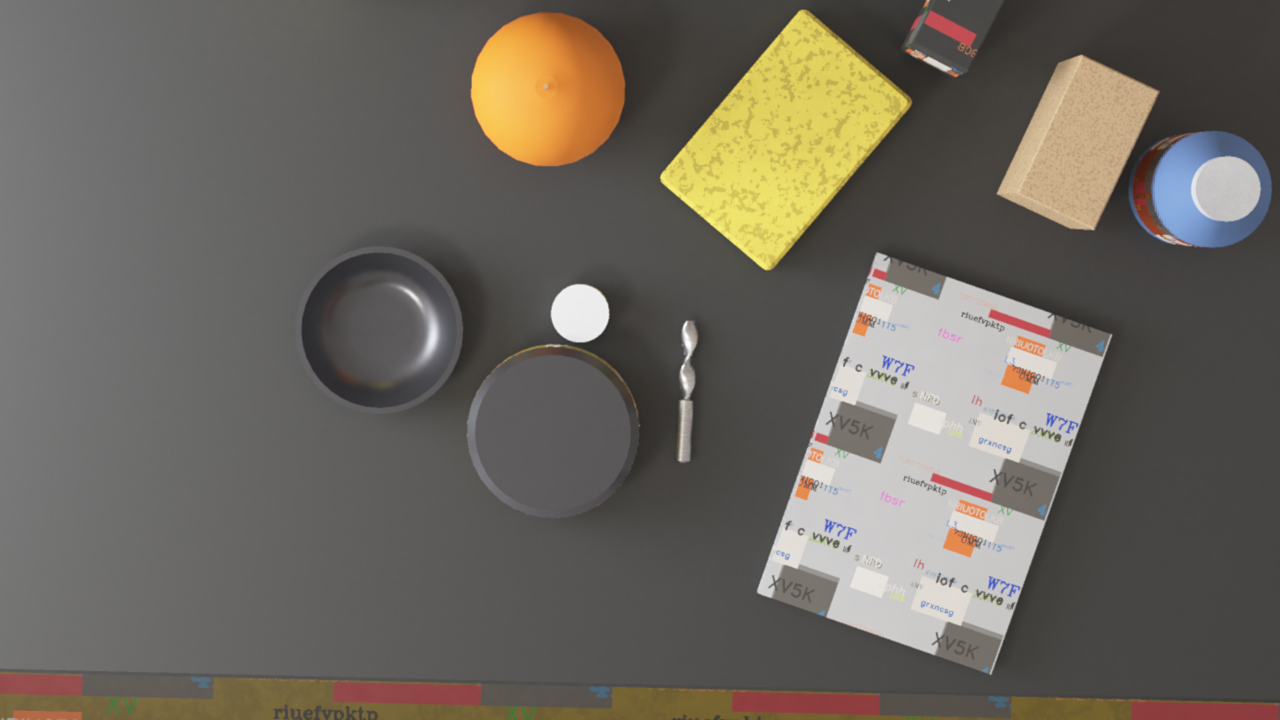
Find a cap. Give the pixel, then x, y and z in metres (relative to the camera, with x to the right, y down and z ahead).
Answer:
[580,313], at (-0.030, -0.023, 1.777)

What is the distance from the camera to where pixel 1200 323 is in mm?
1797

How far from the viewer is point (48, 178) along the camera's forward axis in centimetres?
179.6

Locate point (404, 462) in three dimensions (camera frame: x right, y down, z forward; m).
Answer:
(-0.119, 0.052, 1.801)

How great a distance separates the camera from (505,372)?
1764 millimetres

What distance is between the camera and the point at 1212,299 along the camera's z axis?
1.796 metres

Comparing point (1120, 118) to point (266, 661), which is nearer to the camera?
point (1120, 118)

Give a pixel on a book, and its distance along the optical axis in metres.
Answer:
(934, 463), 1.789 metres

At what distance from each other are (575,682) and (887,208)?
0.938ft

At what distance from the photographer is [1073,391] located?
5.863ft

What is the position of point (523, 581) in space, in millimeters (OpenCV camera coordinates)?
(-59, 112, 1804)

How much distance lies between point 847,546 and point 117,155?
41.5cm

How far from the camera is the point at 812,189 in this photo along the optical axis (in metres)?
1.766

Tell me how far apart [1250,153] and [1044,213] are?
11.9 centimetres

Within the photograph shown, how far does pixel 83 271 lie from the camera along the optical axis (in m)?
1.798

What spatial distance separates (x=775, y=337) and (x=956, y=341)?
9.1 centimetres

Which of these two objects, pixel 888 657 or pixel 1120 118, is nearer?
pixel 1120 118

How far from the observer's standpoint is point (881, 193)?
1.795 meters
